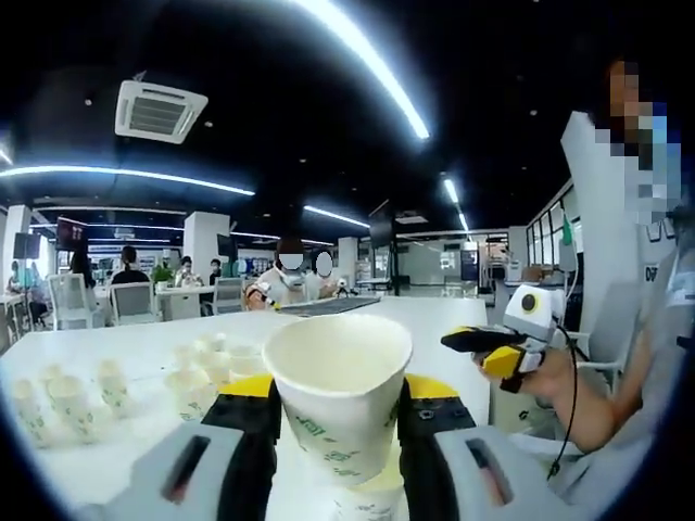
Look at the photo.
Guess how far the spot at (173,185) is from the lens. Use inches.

123.8 in

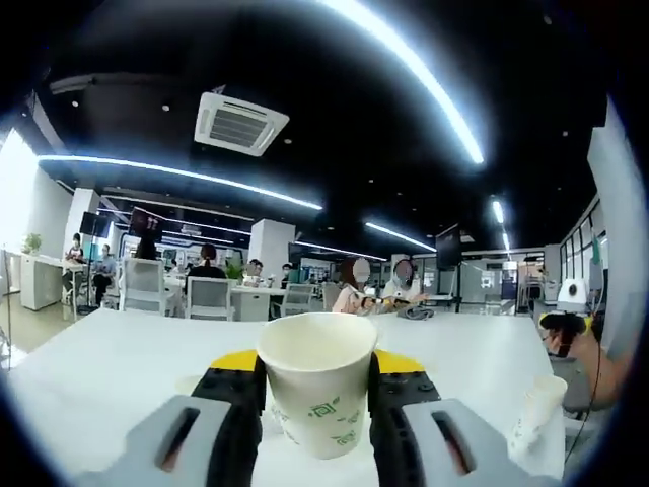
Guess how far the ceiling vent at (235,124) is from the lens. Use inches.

71.3 in

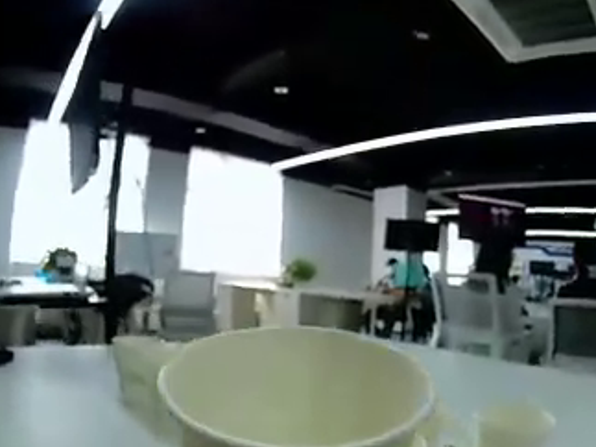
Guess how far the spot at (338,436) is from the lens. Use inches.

4.5 in

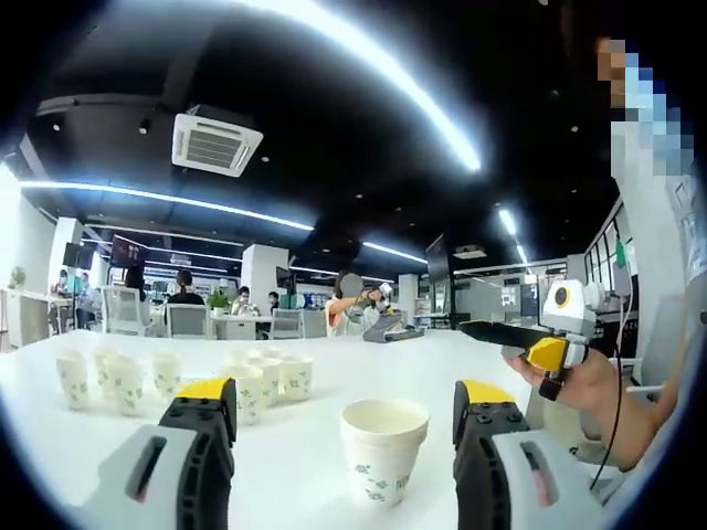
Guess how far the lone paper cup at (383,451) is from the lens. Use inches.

5.1 in

